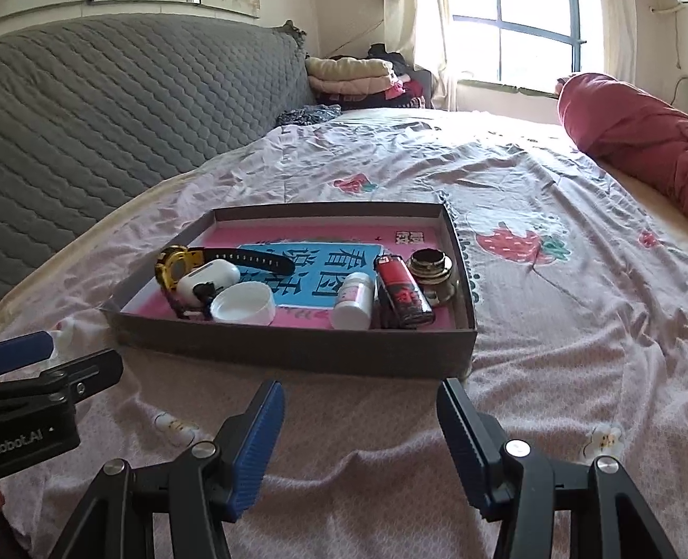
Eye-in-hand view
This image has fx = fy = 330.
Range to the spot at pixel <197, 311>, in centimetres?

24.8 centimetres

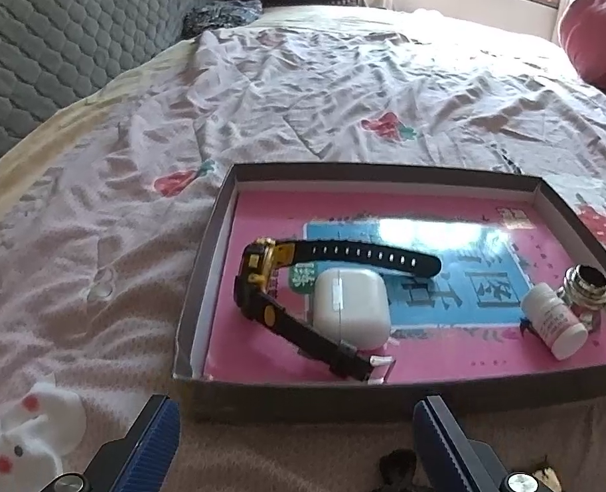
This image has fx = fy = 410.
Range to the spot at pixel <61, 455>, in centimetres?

16.4 centimetres

